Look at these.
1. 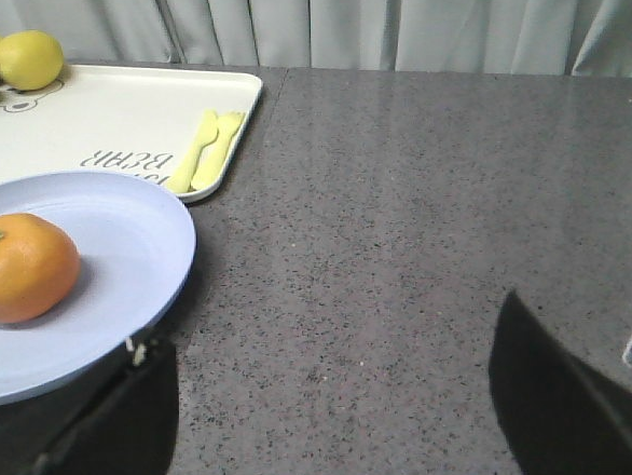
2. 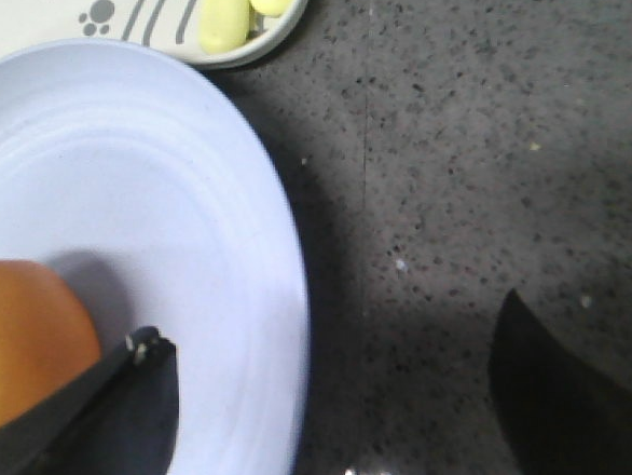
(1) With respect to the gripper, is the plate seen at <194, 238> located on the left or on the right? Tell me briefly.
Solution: Left for the plate seen at <194, 238>.
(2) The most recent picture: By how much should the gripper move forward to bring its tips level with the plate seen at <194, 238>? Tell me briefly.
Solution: About 0.08 metres along the axis.
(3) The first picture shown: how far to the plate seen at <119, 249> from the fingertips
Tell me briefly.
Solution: Around 0.34 metres to the plate seen at <119, 249>.
